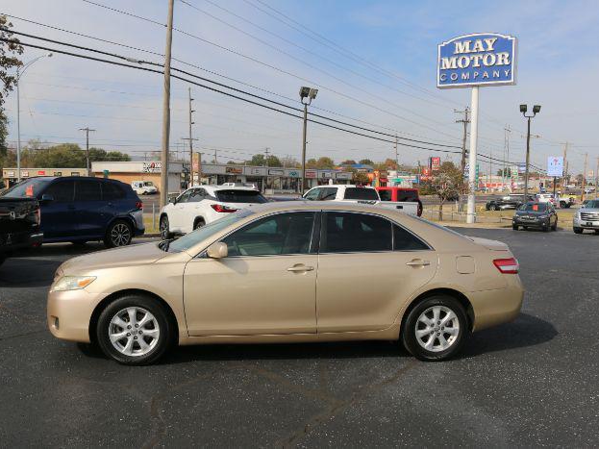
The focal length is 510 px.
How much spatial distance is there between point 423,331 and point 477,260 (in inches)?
34.7

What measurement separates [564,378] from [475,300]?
3.25ft

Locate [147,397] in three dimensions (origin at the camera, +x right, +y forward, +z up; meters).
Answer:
(-1.18, 3.88, -1.34)

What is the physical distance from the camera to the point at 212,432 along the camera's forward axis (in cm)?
336

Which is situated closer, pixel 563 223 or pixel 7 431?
pixel 7 431

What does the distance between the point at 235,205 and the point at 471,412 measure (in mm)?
9786

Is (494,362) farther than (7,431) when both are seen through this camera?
Yes

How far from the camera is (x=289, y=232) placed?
4745mm

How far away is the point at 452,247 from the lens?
4.96 meters

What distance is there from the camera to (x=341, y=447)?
3.22 metres

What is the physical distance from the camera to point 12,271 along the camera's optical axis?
902 cm

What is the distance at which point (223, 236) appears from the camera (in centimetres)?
464

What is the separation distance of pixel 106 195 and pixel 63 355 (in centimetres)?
781

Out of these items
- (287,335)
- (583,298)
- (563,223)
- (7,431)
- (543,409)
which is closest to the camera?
(7,431)

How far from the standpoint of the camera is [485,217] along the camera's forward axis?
3582 cm

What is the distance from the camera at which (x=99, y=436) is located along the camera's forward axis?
10.7ft

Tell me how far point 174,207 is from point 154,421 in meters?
11.6

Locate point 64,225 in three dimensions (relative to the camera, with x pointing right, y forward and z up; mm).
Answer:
(-5223, 11128, -22)

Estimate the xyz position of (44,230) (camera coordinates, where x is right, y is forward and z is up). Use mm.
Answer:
(-5495, 10769, -125)

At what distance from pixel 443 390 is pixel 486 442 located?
2.78ft

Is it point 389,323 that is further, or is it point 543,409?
point 389,323

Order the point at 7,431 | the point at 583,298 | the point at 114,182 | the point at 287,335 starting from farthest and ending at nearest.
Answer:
the point at 114,182, the point at 583,298, the point at 287,335, the point at 7,431

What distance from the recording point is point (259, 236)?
4.70m
